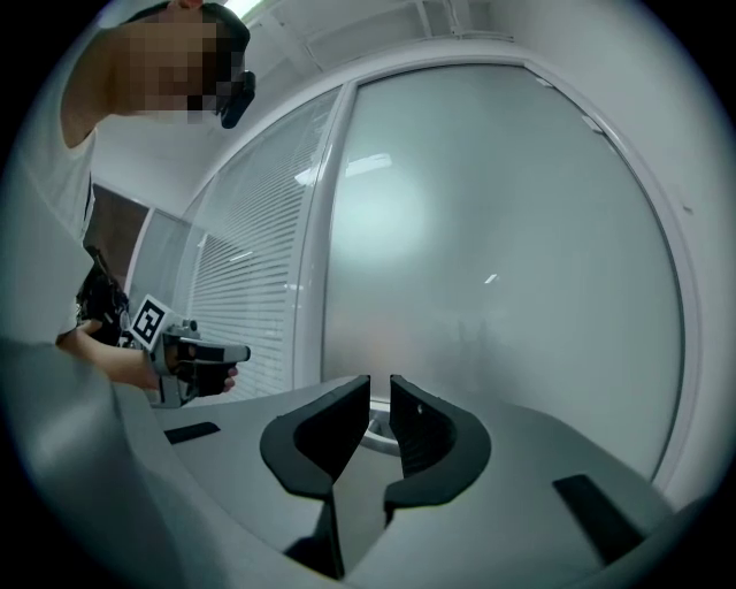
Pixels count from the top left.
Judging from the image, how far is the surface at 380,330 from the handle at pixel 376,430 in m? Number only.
0.177

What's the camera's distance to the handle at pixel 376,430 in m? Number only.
0.253

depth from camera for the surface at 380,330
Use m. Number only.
0.305

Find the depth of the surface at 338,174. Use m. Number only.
0.406

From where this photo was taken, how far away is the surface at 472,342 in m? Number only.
0.249

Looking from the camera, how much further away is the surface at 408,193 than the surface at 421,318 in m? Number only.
0.056

